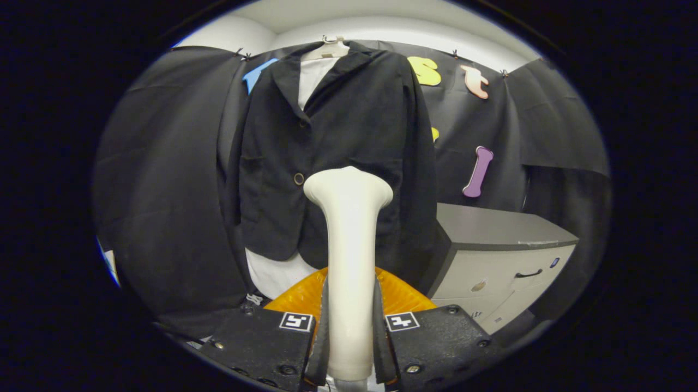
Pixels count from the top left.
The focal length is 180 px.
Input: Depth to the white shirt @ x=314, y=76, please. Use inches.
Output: ~11.9 inches
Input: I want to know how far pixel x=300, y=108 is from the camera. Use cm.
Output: ~31.8 centimeters
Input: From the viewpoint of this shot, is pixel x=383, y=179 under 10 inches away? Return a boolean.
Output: False
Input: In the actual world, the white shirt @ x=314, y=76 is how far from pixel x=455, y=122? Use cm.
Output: ~71.7 centimeters
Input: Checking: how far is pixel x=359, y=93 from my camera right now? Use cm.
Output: ~30.1 centimeters
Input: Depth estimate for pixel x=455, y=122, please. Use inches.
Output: ~27.0 inches
